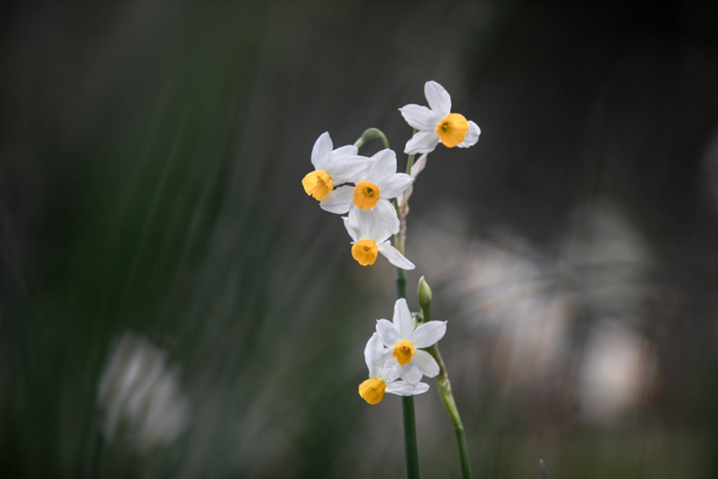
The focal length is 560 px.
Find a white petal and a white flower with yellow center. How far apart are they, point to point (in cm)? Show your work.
White petal: at (371, 352), depth ≈ 20.6 cm
White flower with yellow center: at (370, 186), depth ≈ 19.5 cm
Difference in the image plane ≈ 6.1 cm
Depth difference = 20.6 − 19.5 = 1.1 cm
Distance = √(difference in the image plane² + depth difference²) = √(6.1² + 1.1²) = 6.2 cm
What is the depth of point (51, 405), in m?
0.293
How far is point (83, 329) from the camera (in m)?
0.298
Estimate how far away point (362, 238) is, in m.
0.205
